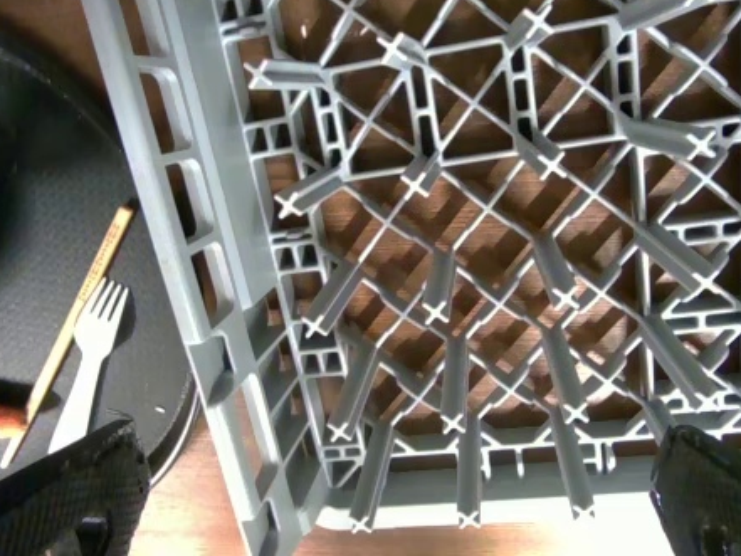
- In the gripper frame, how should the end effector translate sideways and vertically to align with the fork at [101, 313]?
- The sideways and vertical offset from the gripper's axis to the fork at [101, 313] is 0.197 m left and 0.112 m down.
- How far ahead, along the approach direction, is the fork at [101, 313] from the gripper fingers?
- Projected onto the approach axis, the distance from the fingertips to the fork at [101, 313] comes to 0.231 m.
